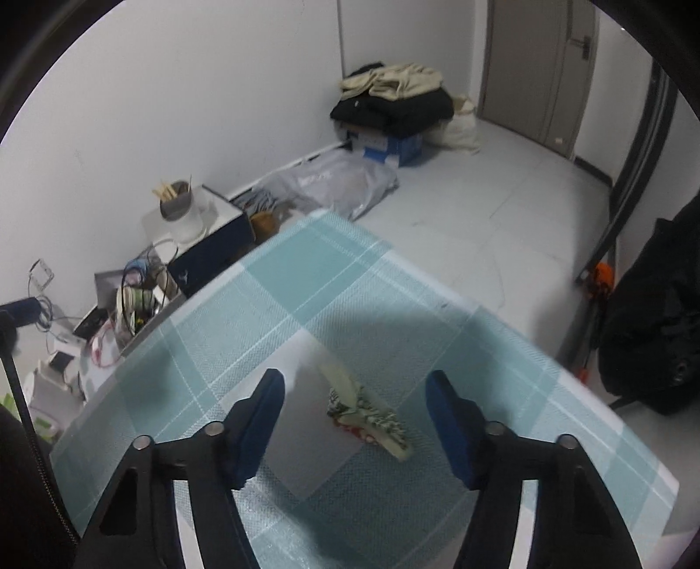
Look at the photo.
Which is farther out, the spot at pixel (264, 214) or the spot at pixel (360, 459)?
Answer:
The spot at pixel (264, 214)
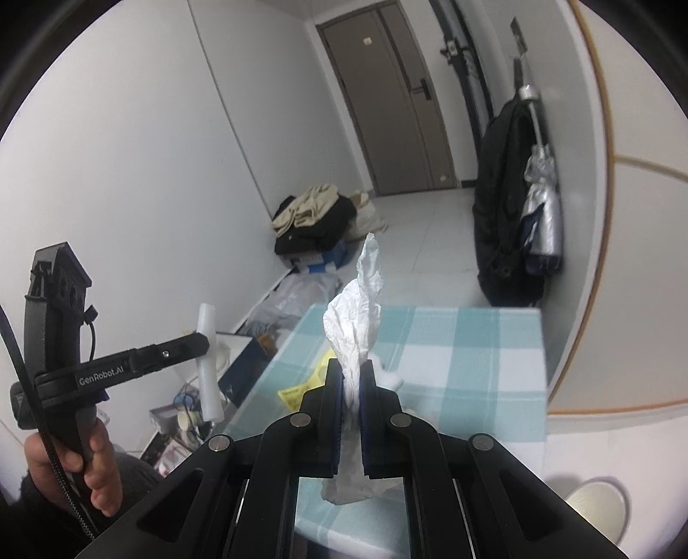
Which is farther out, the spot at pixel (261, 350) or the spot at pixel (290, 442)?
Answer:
The spot at pixel (261, 350)
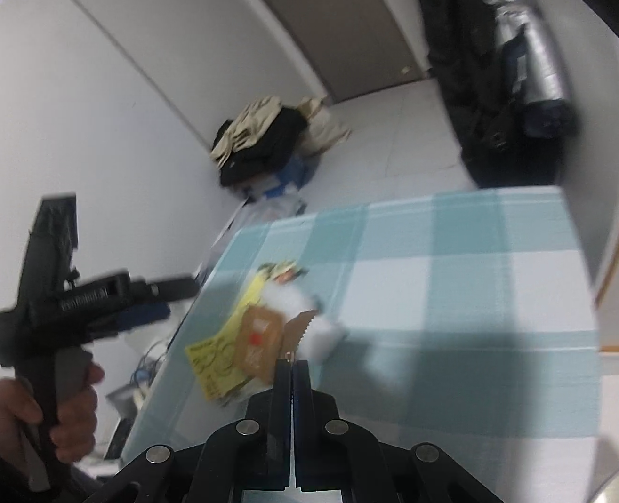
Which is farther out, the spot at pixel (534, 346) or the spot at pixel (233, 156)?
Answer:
The spot at pixel (233, 156)
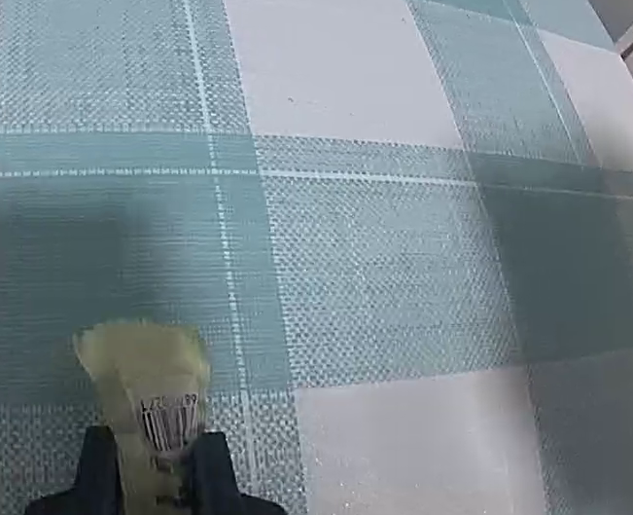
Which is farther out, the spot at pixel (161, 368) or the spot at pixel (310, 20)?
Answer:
The spot at pixel (310, 20)
